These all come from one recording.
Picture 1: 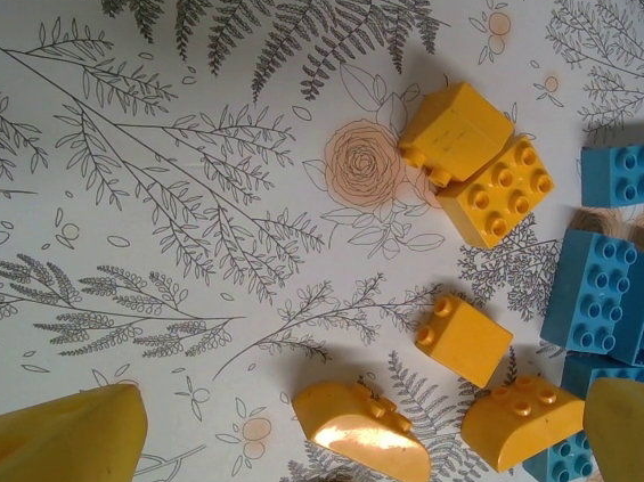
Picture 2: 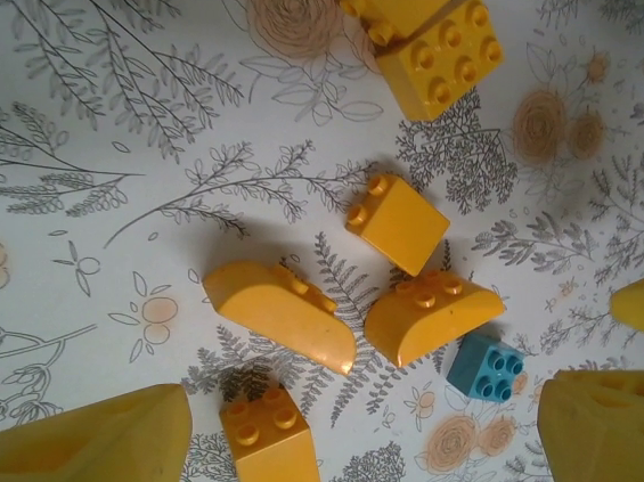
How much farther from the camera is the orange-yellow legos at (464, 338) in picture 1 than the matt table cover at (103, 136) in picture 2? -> 6.3 centimeters.
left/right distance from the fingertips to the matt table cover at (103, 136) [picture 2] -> Left: 8.9 centimeters.
